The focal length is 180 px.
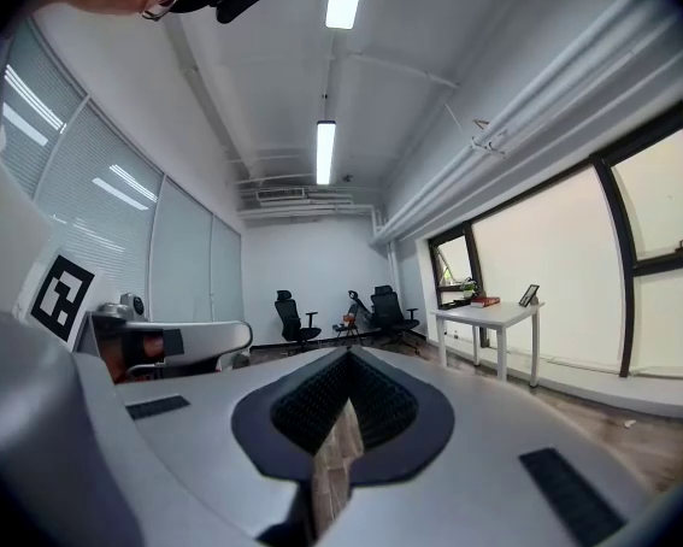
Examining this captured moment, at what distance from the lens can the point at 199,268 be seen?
2.042 meters

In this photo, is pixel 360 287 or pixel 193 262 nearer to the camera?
pixel 193 262

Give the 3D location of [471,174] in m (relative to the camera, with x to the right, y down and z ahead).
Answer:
(1.211, -0.912, 1.324)

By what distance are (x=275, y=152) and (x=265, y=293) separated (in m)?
2.616

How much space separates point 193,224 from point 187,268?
1.804 feet

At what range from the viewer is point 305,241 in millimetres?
3775

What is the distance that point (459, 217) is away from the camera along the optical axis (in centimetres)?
190.9

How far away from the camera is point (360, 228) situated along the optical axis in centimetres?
396.0

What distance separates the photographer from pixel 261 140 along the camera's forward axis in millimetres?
2299

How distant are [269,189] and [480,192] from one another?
3.186 meters

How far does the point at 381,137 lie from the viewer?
7.666ft

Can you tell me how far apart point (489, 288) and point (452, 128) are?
1.993 metres

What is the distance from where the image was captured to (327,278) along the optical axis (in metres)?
3.733

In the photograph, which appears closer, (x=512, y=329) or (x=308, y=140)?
(x=512, y=329)

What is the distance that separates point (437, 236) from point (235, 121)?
3.490 m

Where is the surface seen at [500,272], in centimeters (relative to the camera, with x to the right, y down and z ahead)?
(184.9, 2.4, 171.1)

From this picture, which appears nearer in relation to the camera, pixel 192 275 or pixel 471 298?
pixel 471 298

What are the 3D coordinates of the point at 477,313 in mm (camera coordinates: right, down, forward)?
(1114, 351, 1279)

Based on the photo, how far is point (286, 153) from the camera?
2.650m

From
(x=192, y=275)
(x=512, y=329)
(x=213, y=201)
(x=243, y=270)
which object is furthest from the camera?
(x=243, y=270)

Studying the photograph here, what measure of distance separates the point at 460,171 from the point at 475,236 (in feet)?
3.487

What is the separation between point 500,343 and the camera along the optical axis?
95.4 cm

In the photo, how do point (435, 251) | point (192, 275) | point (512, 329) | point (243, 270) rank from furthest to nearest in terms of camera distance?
point (243, 270) → point (435, 251) → point (192, 275) → point (512, 329)
